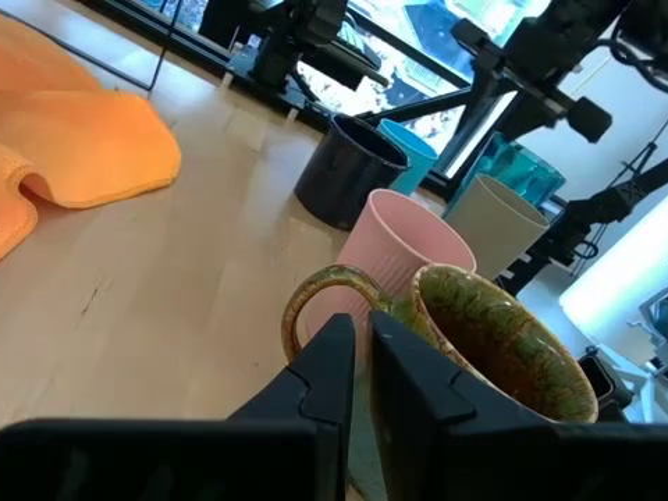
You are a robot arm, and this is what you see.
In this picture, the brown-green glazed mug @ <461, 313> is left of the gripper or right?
right
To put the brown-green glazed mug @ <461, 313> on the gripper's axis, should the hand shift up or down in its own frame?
down
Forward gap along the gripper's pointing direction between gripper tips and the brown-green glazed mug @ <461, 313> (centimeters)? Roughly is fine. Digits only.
14
